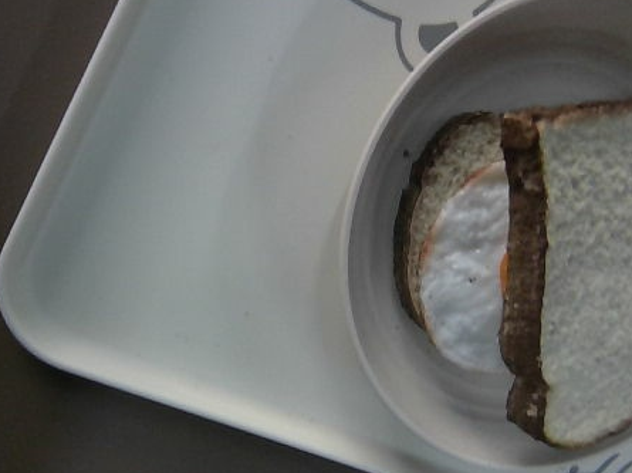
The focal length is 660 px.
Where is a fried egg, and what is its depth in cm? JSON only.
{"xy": [462, 260], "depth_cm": 24.6}
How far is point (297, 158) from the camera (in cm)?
24.4
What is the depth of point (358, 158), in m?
0.251
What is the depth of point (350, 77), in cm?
24.3
